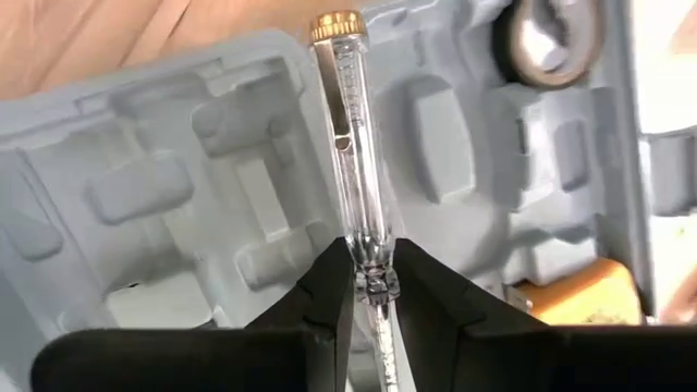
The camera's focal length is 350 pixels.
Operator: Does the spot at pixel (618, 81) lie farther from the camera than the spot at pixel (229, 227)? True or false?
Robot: true
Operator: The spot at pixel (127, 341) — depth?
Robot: 4 centimetres
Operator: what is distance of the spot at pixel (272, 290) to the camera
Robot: 14 centimetres
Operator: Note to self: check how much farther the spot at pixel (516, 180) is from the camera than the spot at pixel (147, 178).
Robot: 4 centimetres
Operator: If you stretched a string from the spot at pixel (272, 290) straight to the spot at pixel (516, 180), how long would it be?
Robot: 11 centimetres
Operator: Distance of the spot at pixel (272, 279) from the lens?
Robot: 14 centimetres
